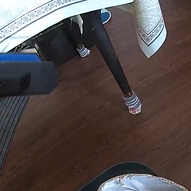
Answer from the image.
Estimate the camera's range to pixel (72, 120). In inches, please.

About 31.0 inches.

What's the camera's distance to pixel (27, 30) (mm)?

I'd estimate 351 millimeters.

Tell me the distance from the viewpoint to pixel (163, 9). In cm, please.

140.1 centimeters from the camera.

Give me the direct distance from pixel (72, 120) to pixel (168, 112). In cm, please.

37.0 centimeters or so.

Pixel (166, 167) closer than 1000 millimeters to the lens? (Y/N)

Y

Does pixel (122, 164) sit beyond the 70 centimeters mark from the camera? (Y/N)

N

